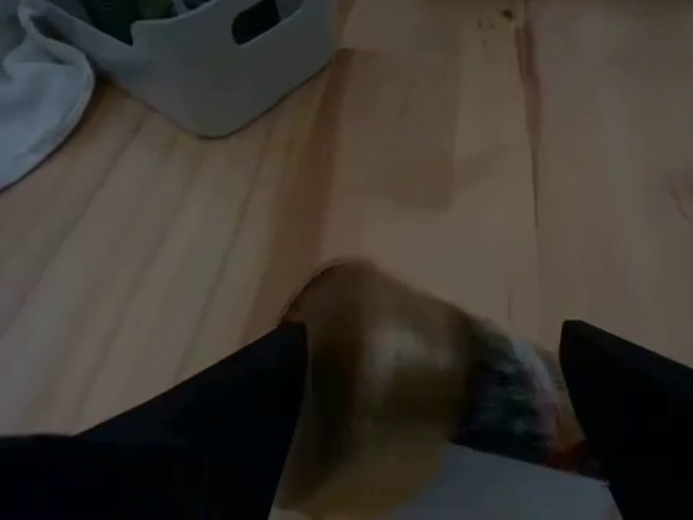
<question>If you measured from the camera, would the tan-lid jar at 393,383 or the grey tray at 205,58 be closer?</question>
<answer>tan-lid jar</answer>
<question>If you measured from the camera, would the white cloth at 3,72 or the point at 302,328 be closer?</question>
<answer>point at 302,328</answer>
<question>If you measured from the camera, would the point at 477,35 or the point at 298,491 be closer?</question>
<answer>point at 298,491</answer>
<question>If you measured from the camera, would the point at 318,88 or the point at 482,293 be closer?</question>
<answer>point at 482,293</answer>
